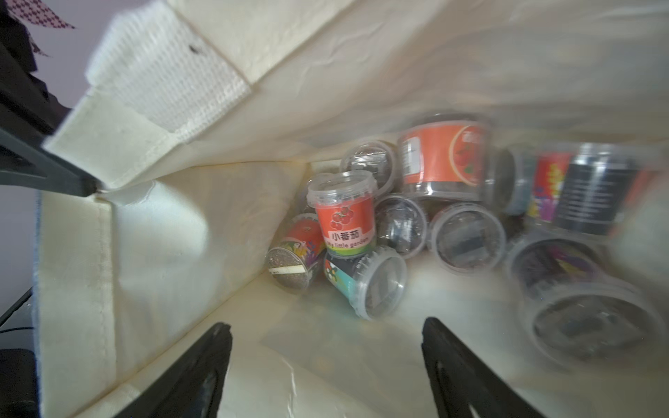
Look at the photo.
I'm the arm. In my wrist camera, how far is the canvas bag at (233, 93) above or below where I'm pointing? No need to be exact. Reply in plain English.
Move 83 millimeters up.
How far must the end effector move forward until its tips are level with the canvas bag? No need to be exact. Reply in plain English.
Still 29 millimeters.
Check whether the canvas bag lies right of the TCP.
No.
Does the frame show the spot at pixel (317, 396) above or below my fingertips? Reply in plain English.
In the frame, the spot at pixel (317, 396) is below the fingertips.
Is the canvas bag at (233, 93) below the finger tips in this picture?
No.
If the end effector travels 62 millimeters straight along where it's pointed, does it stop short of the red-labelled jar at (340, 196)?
Yes.
